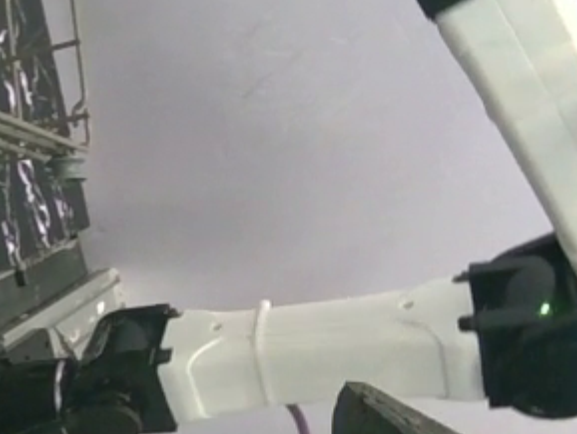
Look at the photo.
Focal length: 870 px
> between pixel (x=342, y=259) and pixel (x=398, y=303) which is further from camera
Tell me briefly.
Of pixel (x=342, y=259) and pixel (x=398, y=303), the one with the larger depth is pixel (x=342, y=259).
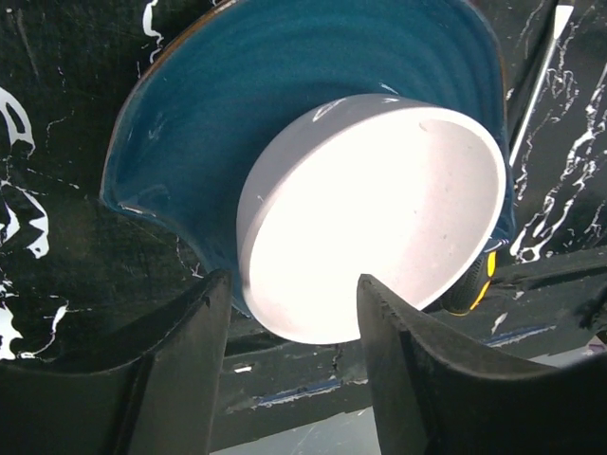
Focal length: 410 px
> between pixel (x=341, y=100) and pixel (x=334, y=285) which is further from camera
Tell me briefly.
Of pixel (x=341, y=100) and pixel (x=334, y=285), the one with the larger depth is pixel (x=334, y=285).
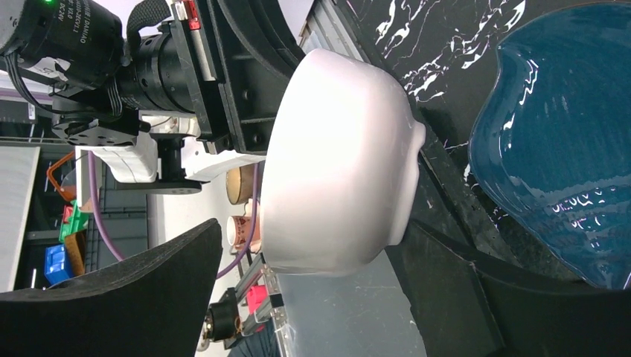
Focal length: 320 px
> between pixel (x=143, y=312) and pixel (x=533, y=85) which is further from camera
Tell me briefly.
Of pixel (x=143, y=312) and pixel (x=533, y=85), the one with the larger depth is pixel (x=533, y=85).
